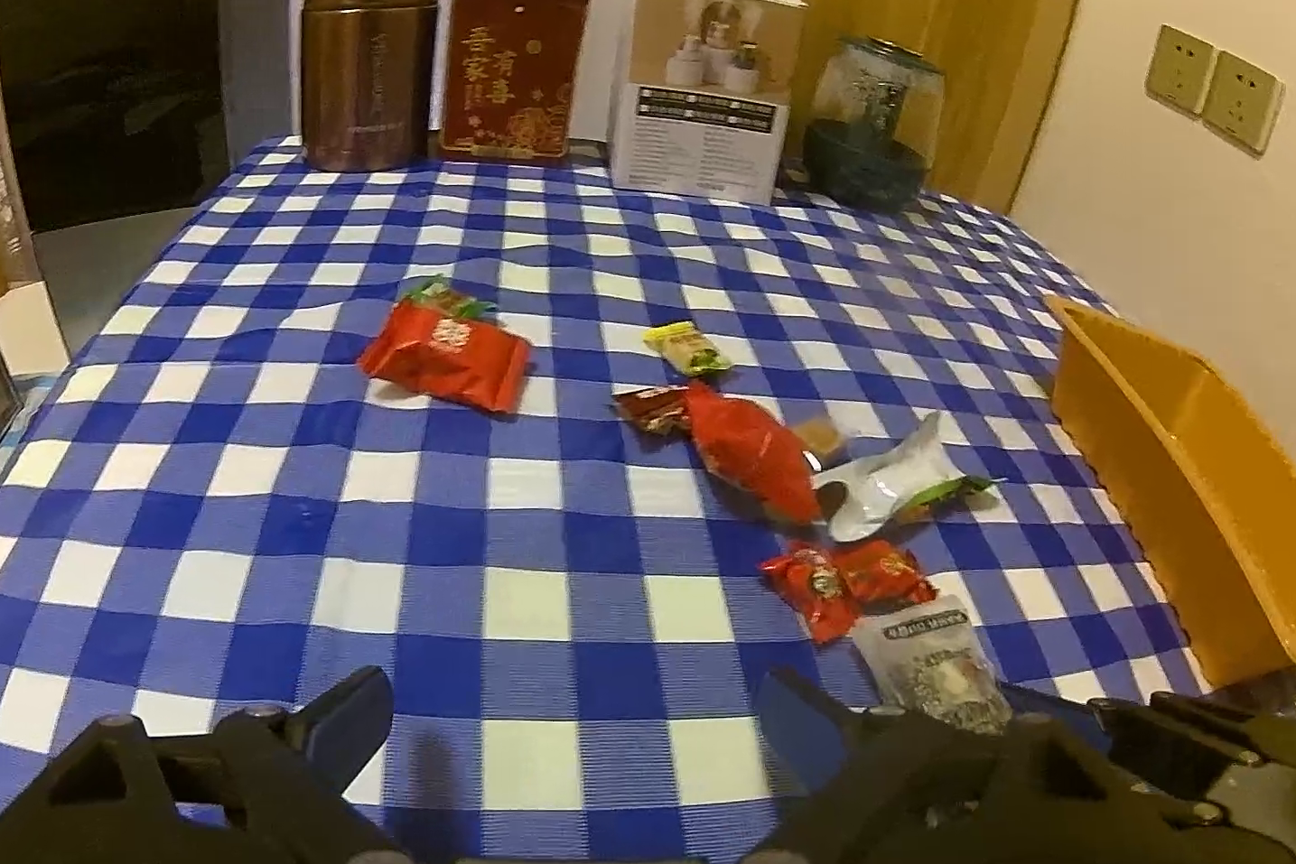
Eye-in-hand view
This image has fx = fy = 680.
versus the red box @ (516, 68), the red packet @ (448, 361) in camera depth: closer
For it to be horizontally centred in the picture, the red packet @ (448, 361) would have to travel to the right.
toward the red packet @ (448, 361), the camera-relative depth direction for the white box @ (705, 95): closer
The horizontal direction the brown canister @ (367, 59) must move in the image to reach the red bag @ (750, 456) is right.
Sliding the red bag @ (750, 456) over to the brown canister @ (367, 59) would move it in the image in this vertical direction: up.
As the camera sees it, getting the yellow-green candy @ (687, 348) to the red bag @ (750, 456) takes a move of 7 mm to the right, 61 mm down and 88 mm back.
